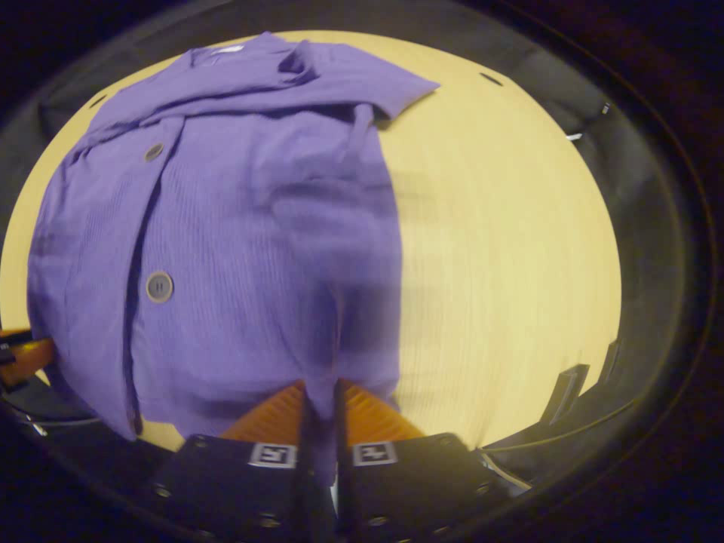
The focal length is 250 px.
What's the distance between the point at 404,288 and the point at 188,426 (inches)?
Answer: 6.8 inches
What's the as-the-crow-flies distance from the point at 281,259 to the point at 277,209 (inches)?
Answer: 1.3 inches
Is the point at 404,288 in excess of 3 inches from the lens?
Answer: yes
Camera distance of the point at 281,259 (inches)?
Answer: 4.9 inches
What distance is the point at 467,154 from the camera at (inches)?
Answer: 7.2 inches
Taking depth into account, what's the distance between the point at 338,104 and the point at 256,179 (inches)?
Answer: 3.5 inches
